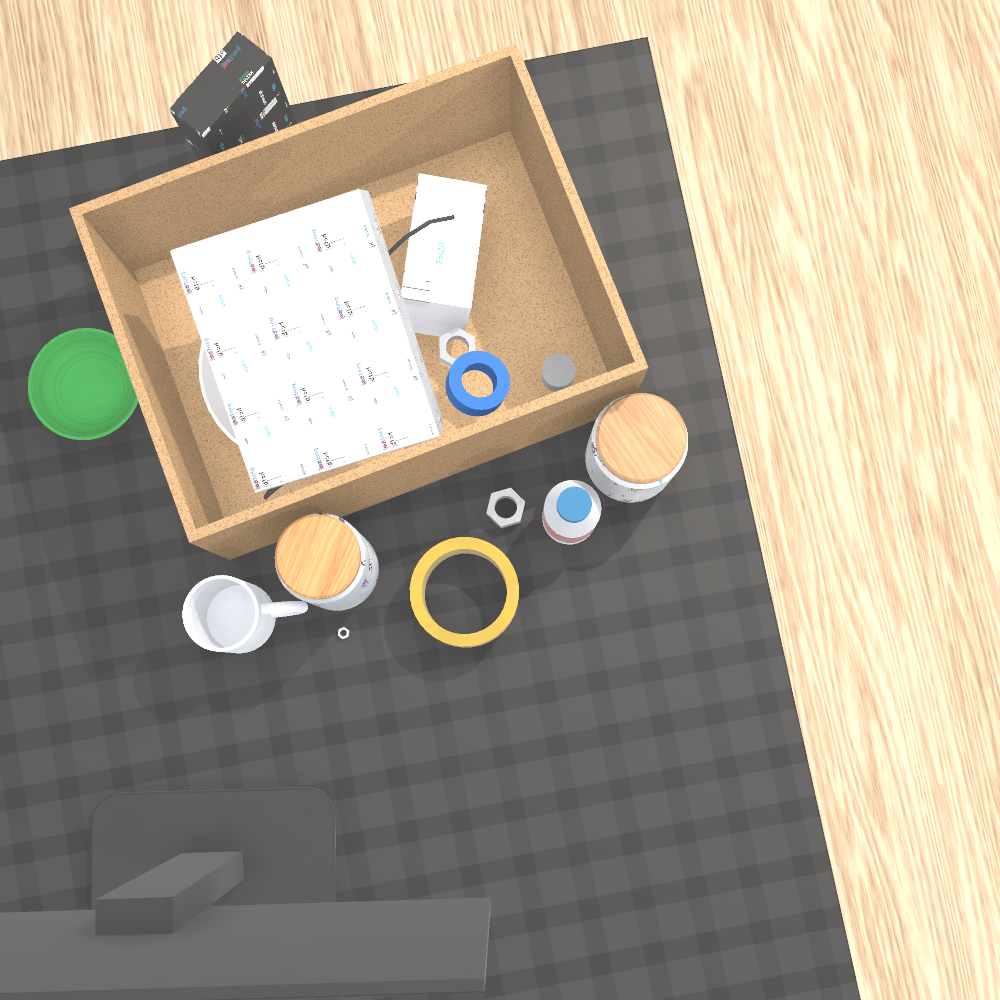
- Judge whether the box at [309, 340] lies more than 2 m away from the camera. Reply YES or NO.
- NO.
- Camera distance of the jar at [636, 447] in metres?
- 1.21 m.
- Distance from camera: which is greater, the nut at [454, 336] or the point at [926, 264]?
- The point at [926, 264].
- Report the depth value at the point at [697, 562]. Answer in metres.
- 1.32 m.
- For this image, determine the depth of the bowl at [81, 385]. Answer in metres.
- 1.34 m.
